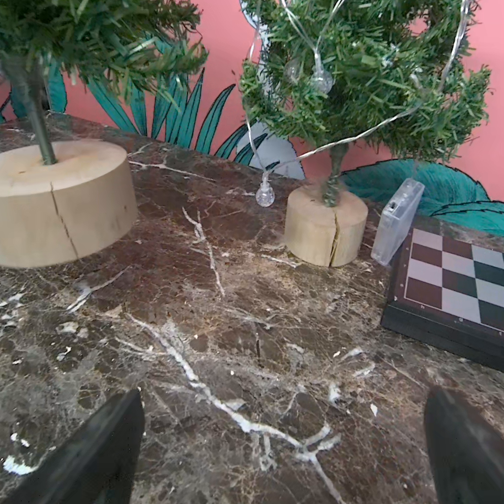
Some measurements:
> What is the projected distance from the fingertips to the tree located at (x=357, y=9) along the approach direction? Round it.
about 9 inches
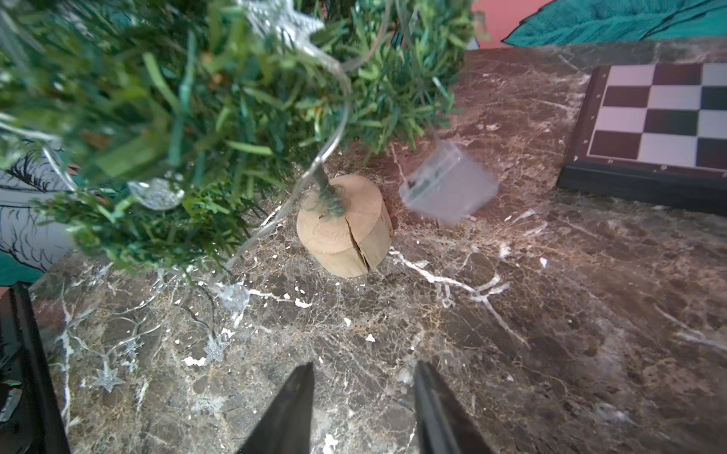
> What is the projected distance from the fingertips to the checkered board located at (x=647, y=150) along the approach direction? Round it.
about 6 inches
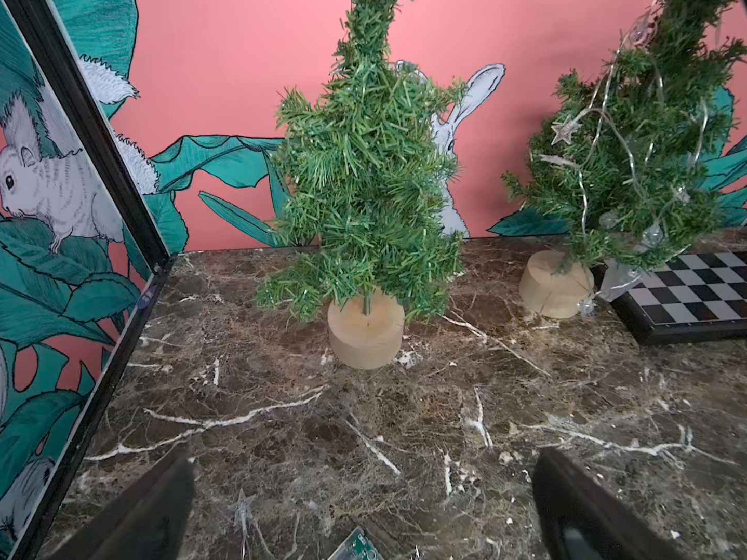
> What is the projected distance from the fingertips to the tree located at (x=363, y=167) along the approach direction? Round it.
about 9 inches
